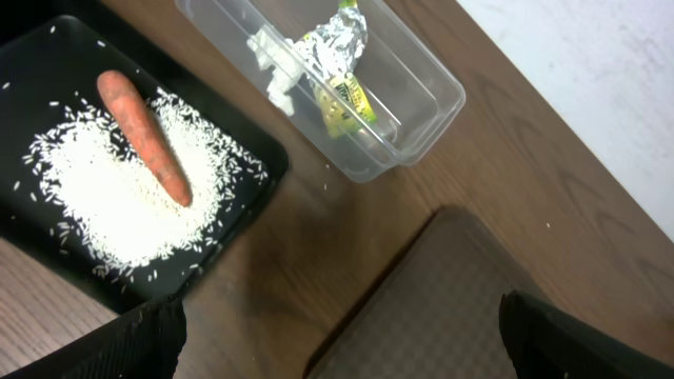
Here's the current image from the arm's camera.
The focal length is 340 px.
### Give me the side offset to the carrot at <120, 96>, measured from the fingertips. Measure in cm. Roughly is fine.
left: 19 cm

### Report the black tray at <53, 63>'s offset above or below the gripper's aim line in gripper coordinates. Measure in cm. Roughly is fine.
up: 4 cm

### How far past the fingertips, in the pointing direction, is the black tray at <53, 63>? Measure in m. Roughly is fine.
0.25 m

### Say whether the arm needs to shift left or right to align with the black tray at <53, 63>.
left

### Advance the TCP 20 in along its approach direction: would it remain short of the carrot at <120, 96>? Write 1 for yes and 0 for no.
0

